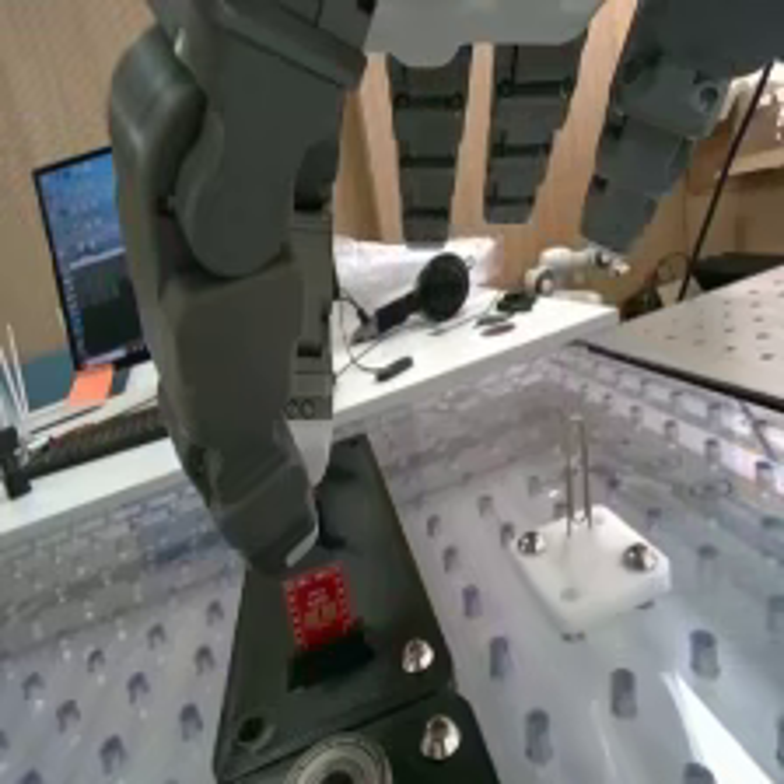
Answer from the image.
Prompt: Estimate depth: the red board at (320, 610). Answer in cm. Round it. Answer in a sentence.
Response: Seen from the camera, the red board at (320, 610) lies at a depth of 15 cm.

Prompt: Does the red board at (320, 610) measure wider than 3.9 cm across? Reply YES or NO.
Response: NO

